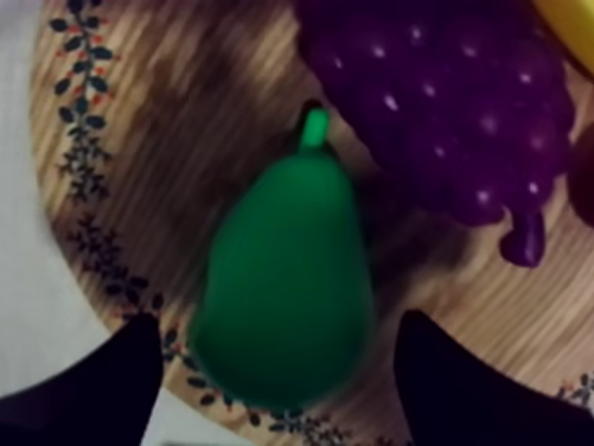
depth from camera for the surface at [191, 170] Roughly 6.4 inches.
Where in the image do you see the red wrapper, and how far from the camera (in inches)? There isn't a red wrapper in this view.
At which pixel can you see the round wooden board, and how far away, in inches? [181, 129], 6.2 inches
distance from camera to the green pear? Roughly 4.8 inches.
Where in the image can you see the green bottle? This image doesn't seem to have a green bottle in it.
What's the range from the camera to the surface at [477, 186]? That's 4.3 inches.
